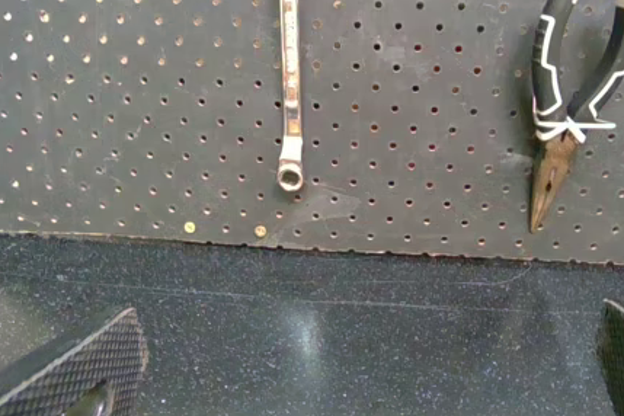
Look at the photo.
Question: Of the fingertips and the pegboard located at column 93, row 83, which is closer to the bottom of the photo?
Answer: The fingertips are nearer the bottom of the photo than the pegboard located at column 93, row 83.

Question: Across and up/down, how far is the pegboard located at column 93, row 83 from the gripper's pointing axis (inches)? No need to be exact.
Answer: Left 8 inches and down 1 inch.

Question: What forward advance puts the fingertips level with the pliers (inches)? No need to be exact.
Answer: About 8 inches.

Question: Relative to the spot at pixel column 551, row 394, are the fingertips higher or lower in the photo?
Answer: The fingertips are higher in the photo.

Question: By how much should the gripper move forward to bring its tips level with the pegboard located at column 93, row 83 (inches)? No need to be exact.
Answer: About 9 inches.

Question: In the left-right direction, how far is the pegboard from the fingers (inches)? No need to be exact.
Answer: Left 8 inches.

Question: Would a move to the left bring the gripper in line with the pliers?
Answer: Nope.

